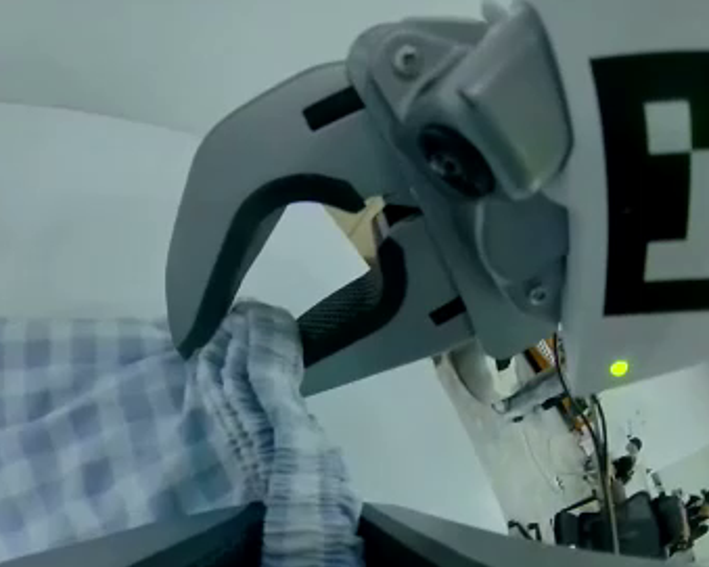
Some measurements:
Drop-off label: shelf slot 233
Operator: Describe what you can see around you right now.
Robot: A grey robotic gripper with black-lined jaws is holding a bunched part of a blue and white checkered fabric over a white surface. A black and white marker and a small green light are on the white part at the right. Cables and cluttered dark equipment are visible in the background at the lower right.
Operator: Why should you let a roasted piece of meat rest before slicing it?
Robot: Resting helps the meat keep more of its juices when it is cut.
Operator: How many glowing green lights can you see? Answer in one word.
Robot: One
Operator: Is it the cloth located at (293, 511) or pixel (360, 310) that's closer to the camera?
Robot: cloth located at (293, 511)
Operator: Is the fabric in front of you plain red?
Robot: No, it's checkered blue and white.
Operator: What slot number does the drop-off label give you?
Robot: Slot 233
